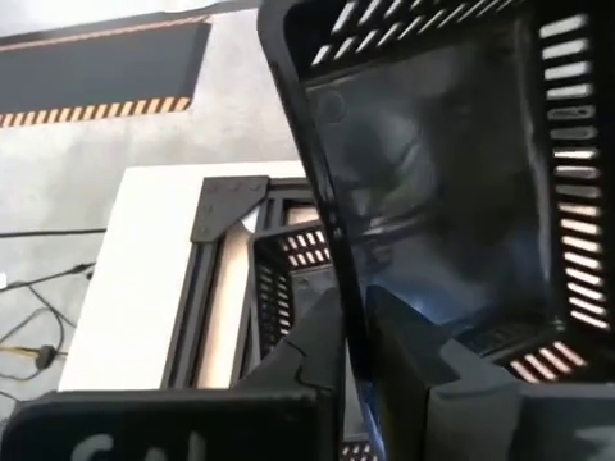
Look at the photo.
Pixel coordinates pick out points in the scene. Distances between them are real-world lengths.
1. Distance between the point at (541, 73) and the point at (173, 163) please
58.8 inches
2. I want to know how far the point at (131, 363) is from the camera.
13.2 inches
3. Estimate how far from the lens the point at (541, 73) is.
5.5 inches
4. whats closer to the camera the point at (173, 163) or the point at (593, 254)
the point at (593, 254)
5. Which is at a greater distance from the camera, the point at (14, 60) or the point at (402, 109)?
the point at (14, 60)
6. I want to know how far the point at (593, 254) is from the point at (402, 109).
3.4 inches
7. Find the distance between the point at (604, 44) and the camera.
4.9 inches
